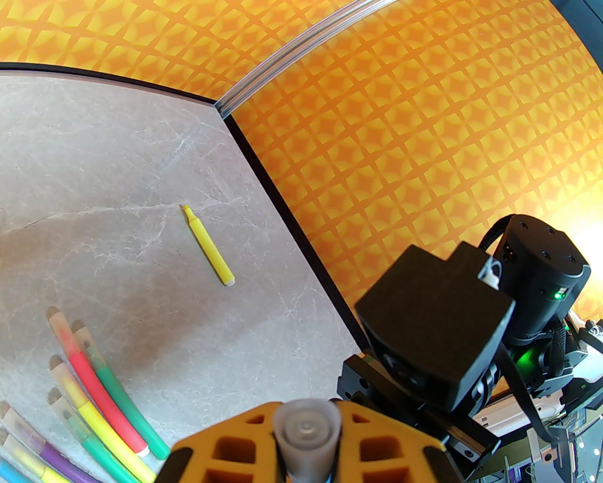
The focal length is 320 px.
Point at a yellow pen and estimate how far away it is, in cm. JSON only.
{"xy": [199, 232], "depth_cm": 39.2}
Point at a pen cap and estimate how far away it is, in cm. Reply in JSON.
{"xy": [61, 374], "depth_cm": 17.2}
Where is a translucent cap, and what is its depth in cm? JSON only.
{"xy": [306, 425], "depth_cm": 6.6}
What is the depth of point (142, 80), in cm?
45.7
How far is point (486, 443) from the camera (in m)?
0.11
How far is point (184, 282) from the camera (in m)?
0.34
